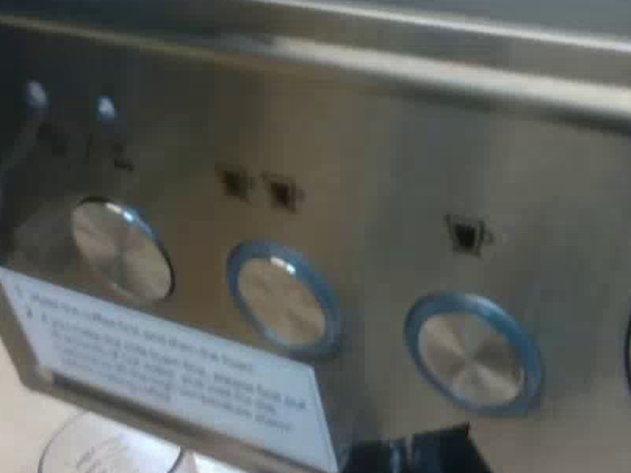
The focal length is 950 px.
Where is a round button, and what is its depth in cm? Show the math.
Location: (119, 246)
Edge pixels: (78, 205), (166, 293)
Span in the image = sqrt((166 - 78)**2 + (293 - 205)**2) = 124 px
Physical span ~ 1.9 cm
Distance from the camera = focal length * physical span / span in the image = 950 * 1.9 / 124 = 14.6 cm
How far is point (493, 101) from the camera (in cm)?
10.1
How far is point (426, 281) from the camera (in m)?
0.122
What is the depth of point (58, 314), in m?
0.173
